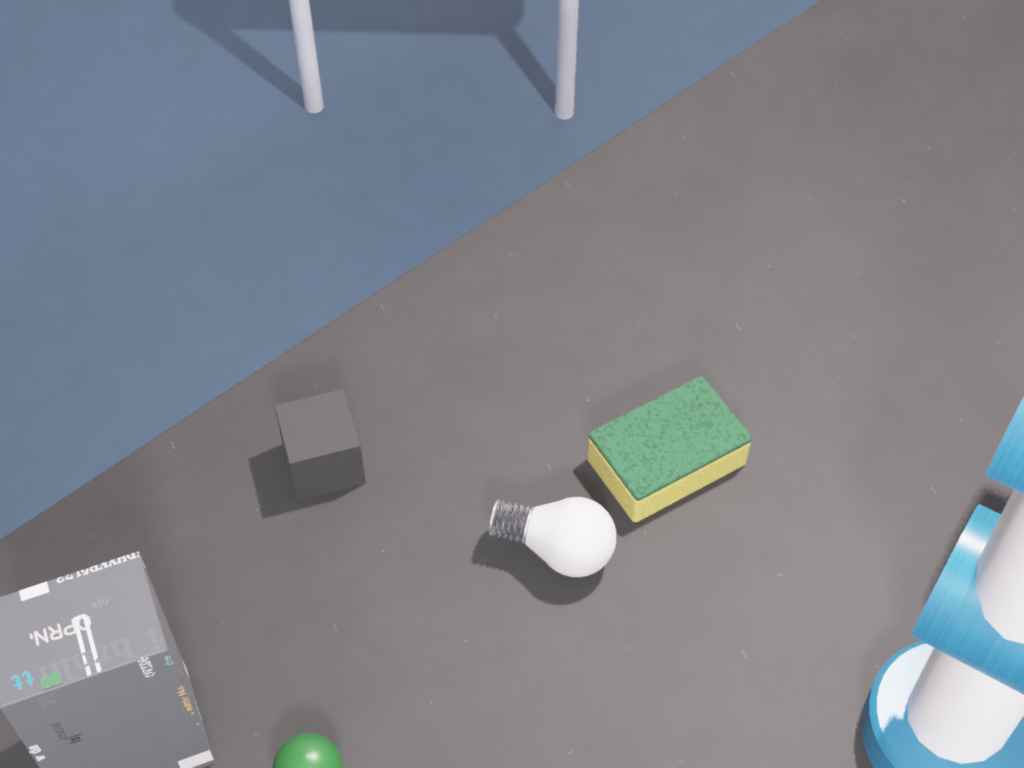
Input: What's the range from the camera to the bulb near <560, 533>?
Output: about 101.3 cm
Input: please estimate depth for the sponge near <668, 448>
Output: about 106.5 cm
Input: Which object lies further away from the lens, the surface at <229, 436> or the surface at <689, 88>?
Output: the surface at <689, 88>
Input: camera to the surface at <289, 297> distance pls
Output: about 215.8 cm
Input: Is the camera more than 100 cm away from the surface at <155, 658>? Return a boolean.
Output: false
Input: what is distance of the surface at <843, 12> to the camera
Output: about 136.7 cm
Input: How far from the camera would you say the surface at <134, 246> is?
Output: about 221.0 cm
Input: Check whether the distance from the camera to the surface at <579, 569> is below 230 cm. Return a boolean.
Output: true
